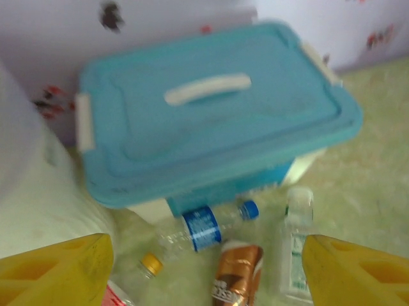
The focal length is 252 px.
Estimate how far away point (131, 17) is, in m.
0.369
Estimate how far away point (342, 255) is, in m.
0.071
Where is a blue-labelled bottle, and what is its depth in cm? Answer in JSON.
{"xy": [204, 228], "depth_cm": 35.2}
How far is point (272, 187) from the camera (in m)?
0.413
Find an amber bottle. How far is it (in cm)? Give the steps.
Position in the image: (236, 283)
Edges: (217, 271), (258, 280)
Size in pixels = √((258 − 217)² + (280 − 271)²) = 42 px
True size ≈ 5.5 cm
Depth = focal length × true size ÷ size in pixels = 252 × 5.5 ÷ 42 = 33.0 cm
